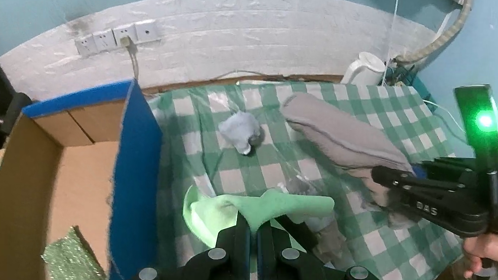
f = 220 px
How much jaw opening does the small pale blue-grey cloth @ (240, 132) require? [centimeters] 5 cm.
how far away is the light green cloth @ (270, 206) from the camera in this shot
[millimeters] 108 mm.
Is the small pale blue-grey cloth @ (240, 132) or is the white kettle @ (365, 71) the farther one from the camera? The white kettle.
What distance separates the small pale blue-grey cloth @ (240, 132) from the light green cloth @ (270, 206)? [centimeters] 18 cm.
